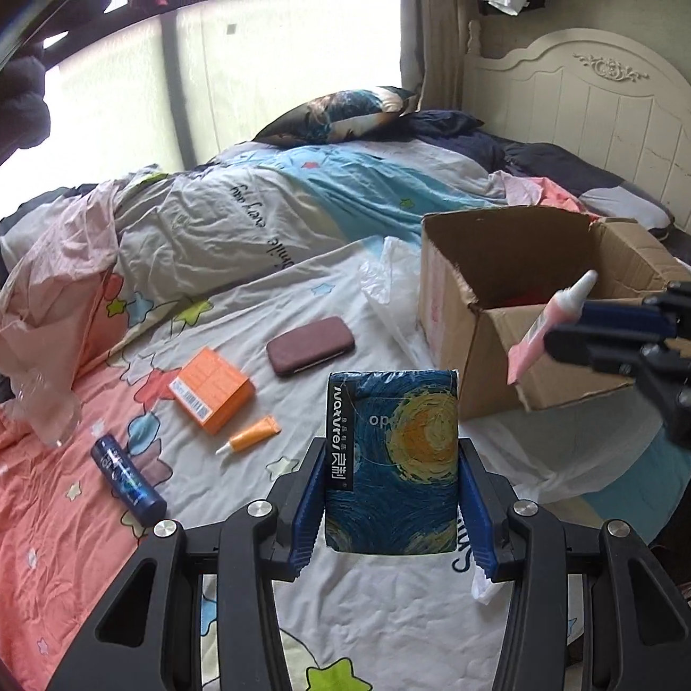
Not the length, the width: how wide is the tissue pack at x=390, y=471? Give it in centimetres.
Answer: 4.2 cm
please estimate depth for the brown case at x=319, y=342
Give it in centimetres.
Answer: 39.1 cm
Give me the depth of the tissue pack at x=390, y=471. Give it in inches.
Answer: 3.9 in
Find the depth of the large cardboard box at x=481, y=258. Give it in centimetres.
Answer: 37.0 cm
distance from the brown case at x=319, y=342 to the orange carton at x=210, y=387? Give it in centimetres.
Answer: 14.2 cm
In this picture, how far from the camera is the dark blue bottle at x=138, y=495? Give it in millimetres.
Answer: 239 mm
